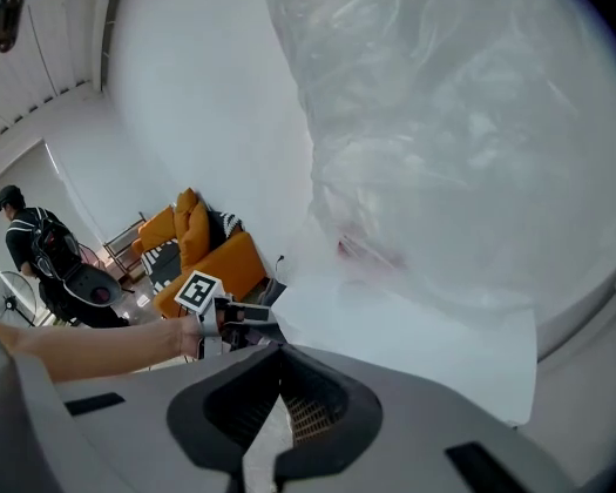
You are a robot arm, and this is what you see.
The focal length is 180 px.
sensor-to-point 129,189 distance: 169.2 cm.
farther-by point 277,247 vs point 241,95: 46.2 cm.
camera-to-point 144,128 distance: 100.8 cm.
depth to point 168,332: 21.4 cm.
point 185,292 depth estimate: 24.9 cm.
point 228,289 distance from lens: 101.4 cm.
